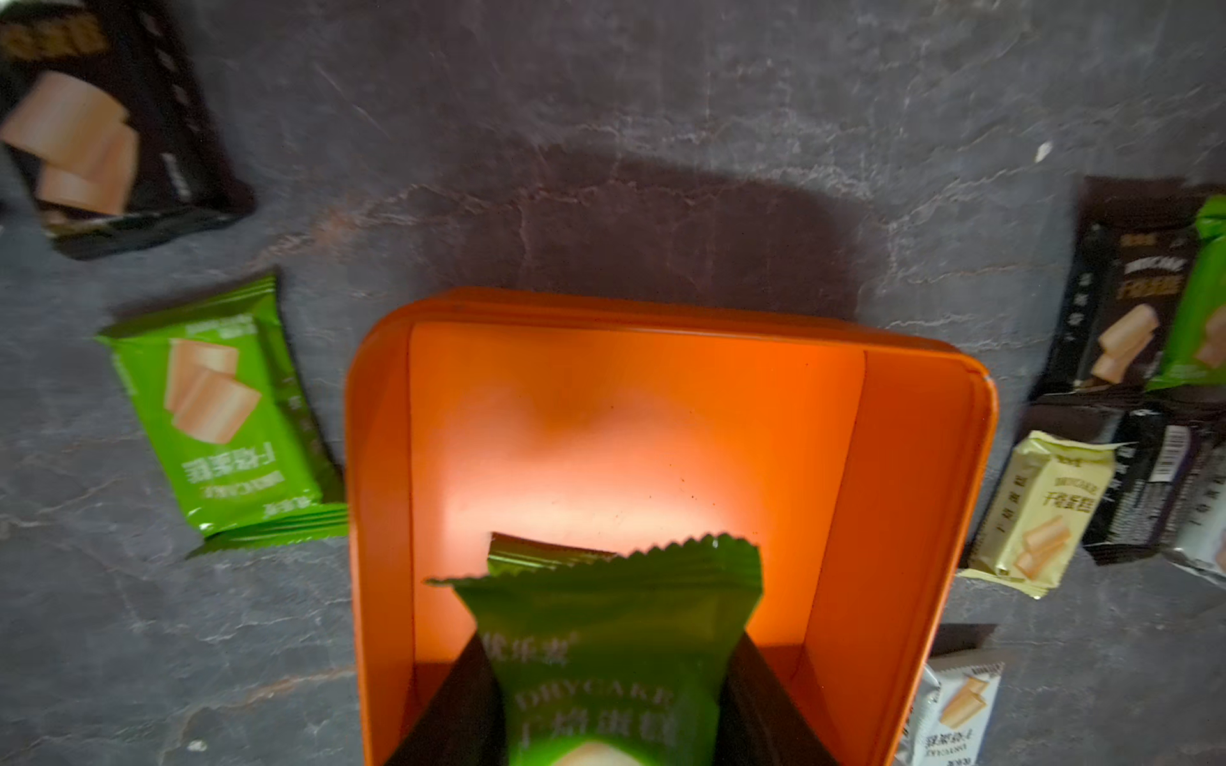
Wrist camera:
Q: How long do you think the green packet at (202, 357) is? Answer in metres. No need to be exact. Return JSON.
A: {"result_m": 0.08}
